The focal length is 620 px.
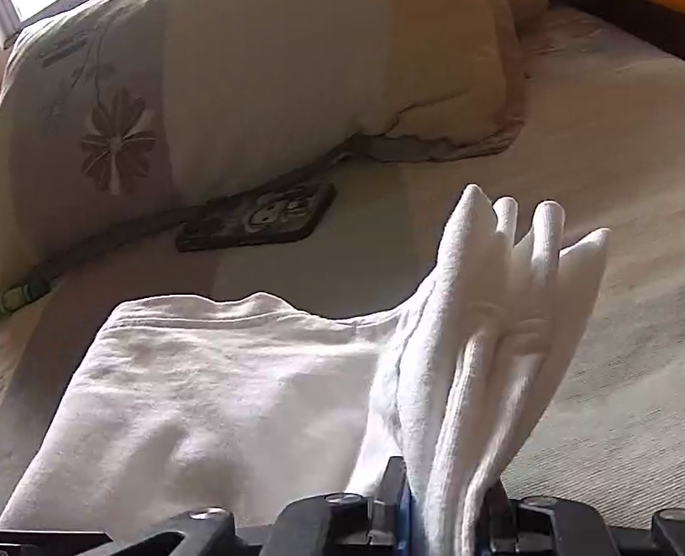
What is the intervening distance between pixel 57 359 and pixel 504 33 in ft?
1.76

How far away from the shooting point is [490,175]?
48.4 cm

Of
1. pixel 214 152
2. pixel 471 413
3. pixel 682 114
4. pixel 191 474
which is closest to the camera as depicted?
pixel 471 413

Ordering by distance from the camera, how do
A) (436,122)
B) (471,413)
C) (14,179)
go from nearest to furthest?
(471,413), (436,122), (14,179)

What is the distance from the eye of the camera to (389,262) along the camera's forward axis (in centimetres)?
43.9

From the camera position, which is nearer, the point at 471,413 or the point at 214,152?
the point at 471,413

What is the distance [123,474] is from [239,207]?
0.42 meters

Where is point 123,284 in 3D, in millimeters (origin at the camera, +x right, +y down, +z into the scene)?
(-225, 4, 614)

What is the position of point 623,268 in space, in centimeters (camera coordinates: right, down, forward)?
(15.5, -0.7, 32.4)

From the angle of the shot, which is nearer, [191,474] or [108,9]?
[191,474]

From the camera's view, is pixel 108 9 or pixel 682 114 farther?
pixel 108 9

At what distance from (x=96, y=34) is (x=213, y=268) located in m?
0.34

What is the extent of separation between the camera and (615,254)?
33.8 centimetres

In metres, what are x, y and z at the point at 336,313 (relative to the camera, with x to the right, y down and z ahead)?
(-0.004, 0.023, 0.413)

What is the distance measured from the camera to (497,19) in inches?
23.16

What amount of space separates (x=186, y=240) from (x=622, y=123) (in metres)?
0.42

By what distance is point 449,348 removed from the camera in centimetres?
12.9

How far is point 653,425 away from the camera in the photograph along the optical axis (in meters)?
0.23

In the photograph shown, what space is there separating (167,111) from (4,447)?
35.6 centimetres

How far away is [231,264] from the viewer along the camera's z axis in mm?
546

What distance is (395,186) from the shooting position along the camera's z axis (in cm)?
53.6

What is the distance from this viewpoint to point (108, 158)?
0.64 m

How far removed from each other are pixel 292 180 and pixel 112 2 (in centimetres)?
34.4
